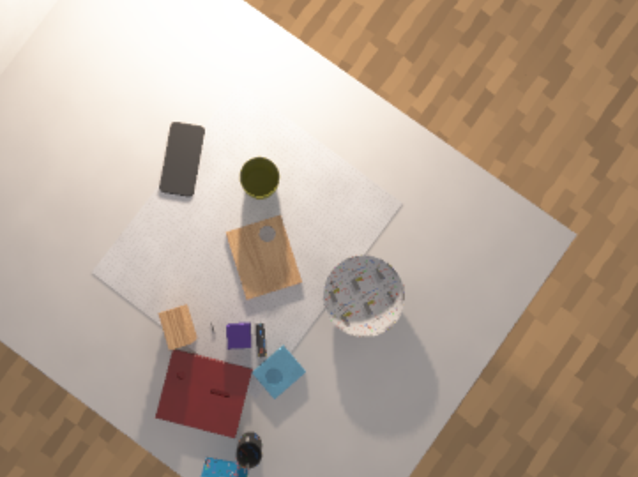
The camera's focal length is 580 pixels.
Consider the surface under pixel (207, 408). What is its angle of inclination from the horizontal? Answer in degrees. 0°
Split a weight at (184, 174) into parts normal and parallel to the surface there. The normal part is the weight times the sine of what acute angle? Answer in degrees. 90°
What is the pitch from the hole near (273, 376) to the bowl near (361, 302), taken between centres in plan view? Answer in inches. 9.1 inches
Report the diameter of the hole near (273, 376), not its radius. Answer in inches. 1.3 inches
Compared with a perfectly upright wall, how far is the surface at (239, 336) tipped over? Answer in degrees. 89°
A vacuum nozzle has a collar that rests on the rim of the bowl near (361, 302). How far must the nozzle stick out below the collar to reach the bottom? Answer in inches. 2.1 inches
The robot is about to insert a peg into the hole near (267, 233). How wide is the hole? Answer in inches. 1.3 inches
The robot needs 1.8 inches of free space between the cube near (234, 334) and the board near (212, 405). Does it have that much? No
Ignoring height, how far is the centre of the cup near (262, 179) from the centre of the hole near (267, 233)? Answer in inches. 4.0 inches
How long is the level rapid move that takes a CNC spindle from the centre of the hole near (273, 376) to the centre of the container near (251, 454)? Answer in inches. 5.4 inches
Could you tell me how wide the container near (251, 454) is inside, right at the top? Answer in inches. 1.8 inches
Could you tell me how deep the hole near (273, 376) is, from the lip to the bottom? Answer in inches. 0.4 inches
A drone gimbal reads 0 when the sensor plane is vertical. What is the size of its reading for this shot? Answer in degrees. 84°
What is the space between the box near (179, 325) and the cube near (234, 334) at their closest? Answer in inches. 2.4 inches
